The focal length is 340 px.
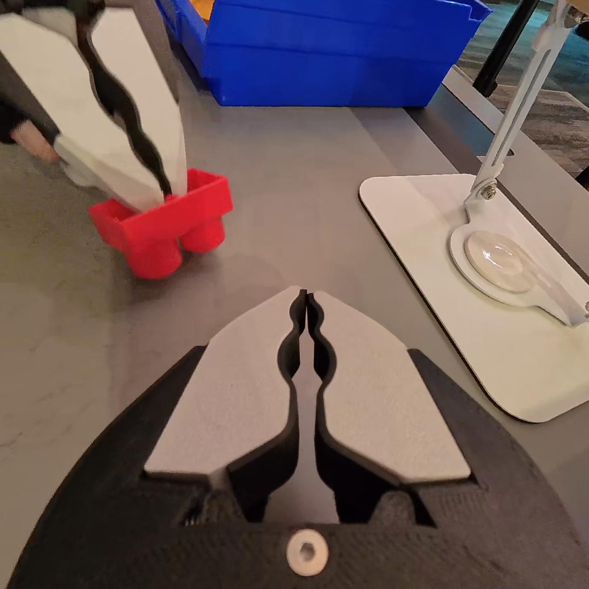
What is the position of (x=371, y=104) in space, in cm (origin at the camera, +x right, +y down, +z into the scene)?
(8.8, -21.3, 39.7)

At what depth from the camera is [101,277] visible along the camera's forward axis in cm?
19.3

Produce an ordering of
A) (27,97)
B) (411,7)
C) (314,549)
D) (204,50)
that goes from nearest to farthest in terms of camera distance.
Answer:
1. (314,549)
2. (27,97)
3. (204,50)
4. (411,7)

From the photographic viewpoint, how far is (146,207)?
0.17m

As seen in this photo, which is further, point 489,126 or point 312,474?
point 489,126

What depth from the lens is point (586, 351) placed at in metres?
0.24

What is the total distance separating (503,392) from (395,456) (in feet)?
0.58

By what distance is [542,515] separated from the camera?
0.181 feet

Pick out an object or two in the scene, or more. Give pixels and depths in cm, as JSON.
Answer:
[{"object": "blue bin", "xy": [323, 53], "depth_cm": 32.1}, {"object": "bench", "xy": [296, 186], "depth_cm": 28.1}]

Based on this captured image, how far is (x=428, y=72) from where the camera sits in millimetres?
386

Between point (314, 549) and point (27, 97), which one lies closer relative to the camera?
point (314, 549)

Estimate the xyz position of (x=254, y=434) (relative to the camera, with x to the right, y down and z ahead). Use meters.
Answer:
(-0.008, 0.030, 0.071)

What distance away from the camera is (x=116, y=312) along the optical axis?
0.600 ft

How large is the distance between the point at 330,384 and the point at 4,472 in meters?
0.14

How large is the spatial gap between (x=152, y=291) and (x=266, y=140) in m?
0.18

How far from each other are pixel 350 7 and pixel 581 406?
34.9 cm

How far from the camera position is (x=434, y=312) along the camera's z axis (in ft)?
0.76

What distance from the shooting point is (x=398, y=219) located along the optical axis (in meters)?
0.28
